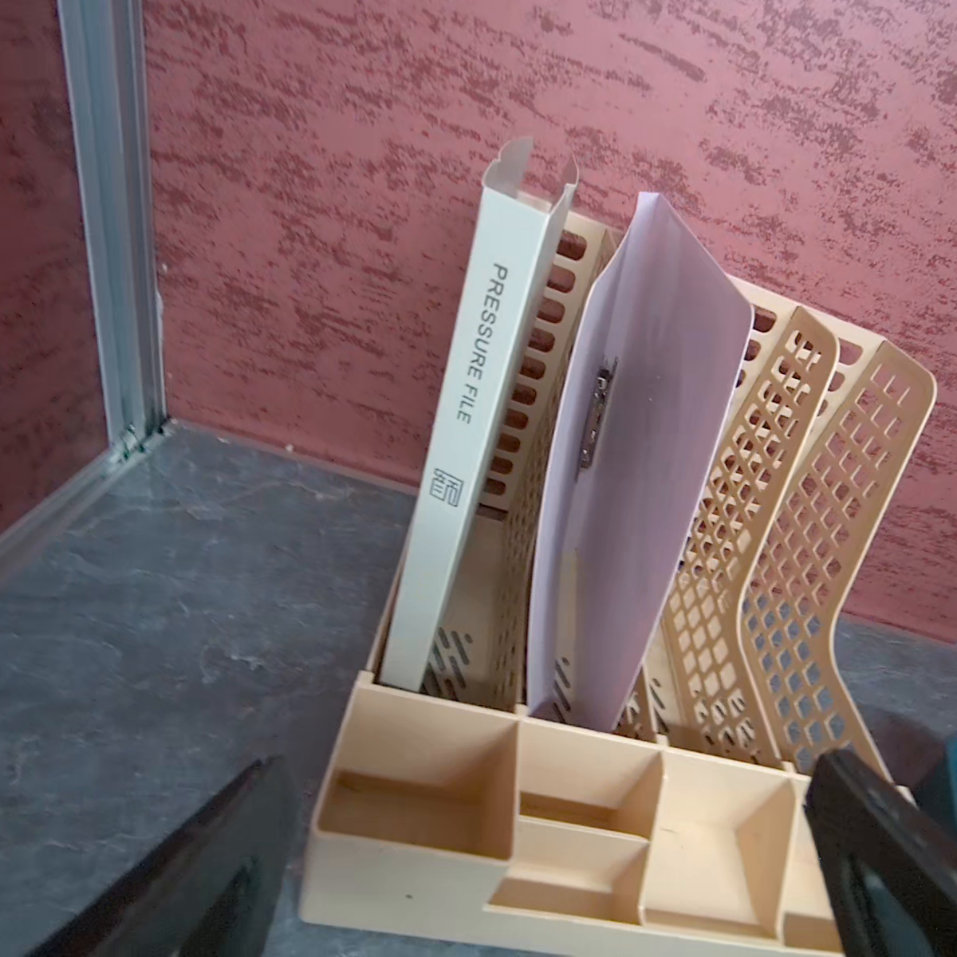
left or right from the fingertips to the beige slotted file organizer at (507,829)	Left.
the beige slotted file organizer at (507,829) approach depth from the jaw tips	8.6 centimetres.
